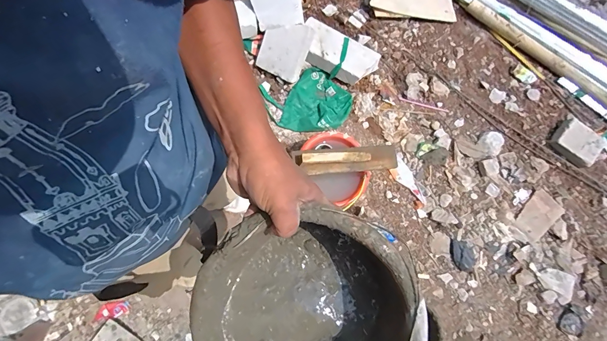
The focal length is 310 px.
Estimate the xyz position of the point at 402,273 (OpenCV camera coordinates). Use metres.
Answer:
(0.097, 0.101, 0.305)

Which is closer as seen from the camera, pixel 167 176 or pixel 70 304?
pixel 167 176

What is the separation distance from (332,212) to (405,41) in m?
1.607

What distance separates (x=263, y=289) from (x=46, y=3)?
36.1cm

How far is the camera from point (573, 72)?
1.618 m

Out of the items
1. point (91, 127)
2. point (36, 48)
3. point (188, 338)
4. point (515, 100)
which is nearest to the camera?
point (36, 48)

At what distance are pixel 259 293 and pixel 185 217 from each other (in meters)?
0.143

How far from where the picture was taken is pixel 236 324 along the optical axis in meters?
0.400

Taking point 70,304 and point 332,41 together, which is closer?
point 70,304

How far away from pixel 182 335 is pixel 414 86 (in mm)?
1492

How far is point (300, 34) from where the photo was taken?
137.3cm

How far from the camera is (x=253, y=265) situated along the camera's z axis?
1.375 feet

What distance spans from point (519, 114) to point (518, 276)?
31.12 inches

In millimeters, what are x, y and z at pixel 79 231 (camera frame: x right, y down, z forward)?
(-186, 51, 259)

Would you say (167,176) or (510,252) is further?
(510,252)

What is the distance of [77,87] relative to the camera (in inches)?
7.20

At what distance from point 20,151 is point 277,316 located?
32.6 cm

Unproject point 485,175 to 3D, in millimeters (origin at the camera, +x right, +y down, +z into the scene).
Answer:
(848, 24, 1454)

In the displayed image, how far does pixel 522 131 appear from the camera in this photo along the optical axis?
5.085ft

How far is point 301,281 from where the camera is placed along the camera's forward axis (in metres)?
0.418

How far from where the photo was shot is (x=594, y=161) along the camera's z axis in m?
1.476

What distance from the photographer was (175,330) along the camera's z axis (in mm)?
1215

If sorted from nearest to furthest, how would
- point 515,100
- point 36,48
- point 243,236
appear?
1. point 36,48
2. point 243,236
3. point 515,100
